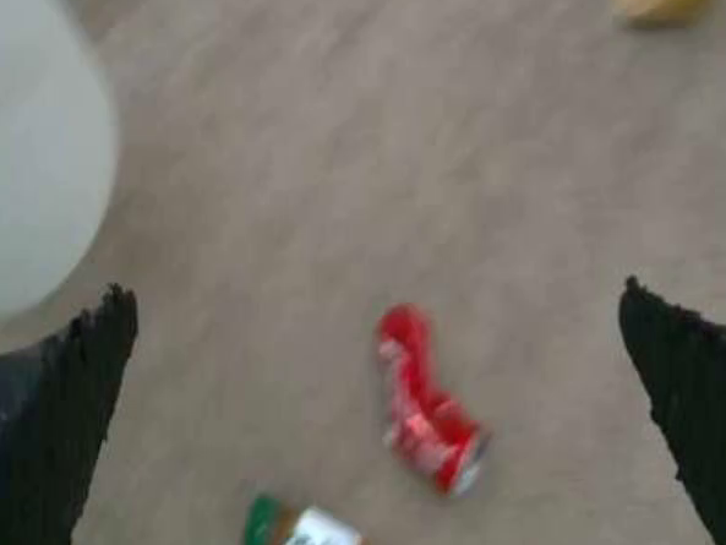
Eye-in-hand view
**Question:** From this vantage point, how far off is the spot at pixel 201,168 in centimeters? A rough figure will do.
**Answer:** 65

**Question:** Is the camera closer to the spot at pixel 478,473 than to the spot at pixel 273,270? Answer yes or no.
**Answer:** yes

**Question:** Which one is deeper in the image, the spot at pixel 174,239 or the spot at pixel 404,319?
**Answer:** spot at pixel 174,239

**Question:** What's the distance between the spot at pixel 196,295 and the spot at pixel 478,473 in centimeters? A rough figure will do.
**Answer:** 29

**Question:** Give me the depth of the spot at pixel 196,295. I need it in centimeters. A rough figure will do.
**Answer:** 58

